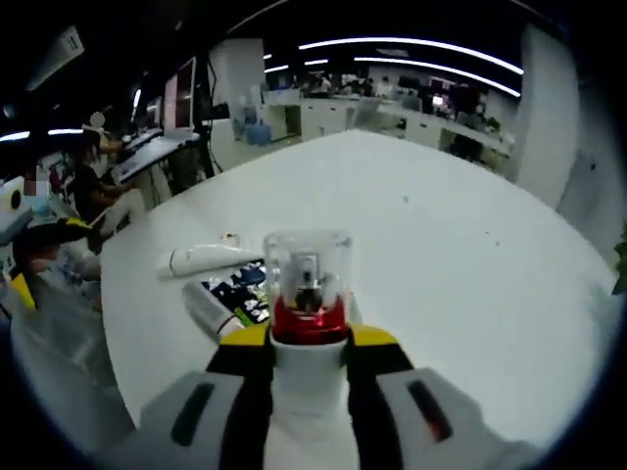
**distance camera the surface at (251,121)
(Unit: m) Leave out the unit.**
3.521

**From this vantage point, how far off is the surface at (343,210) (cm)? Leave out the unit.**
37.7

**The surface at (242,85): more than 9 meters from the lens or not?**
No.

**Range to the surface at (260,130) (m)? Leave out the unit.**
3.144

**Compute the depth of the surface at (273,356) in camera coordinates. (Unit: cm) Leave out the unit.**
8.6

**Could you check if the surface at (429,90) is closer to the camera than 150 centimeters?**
No.

